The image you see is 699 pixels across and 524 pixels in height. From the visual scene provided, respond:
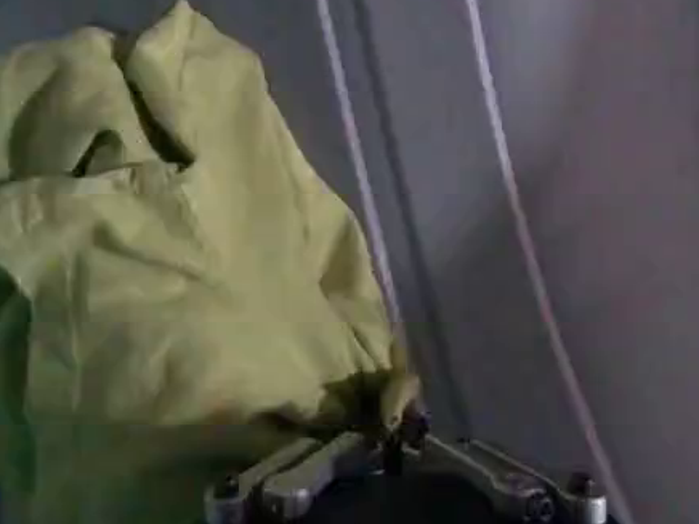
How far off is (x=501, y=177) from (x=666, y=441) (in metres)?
0.12

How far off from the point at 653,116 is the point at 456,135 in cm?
7.3

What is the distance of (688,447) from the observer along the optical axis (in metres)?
0.20

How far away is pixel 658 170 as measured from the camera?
0.20 metres

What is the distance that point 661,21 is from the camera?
0.19 meters

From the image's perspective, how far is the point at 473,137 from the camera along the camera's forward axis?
19.3cm

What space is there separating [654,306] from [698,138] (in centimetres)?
6.5

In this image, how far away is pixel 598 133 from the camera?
0.19m

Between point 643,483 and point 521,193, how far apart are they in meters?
0.12

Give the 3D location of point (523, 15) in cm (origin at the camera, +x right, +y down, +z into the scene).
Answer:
(6.2, -8.7, 18.6)

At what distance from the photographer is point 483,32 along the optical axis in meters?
0.19

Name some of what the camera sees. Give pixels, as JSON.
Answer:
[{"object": "clothes", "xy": [148, 270]}]

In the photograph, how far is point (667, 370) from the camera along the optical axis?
0.20 m

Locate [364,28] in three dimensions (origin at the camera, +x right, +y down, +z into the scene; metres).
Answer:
(0.006, -0.084, 0.191)

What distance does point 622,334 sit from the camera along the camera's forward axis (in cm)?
19.9
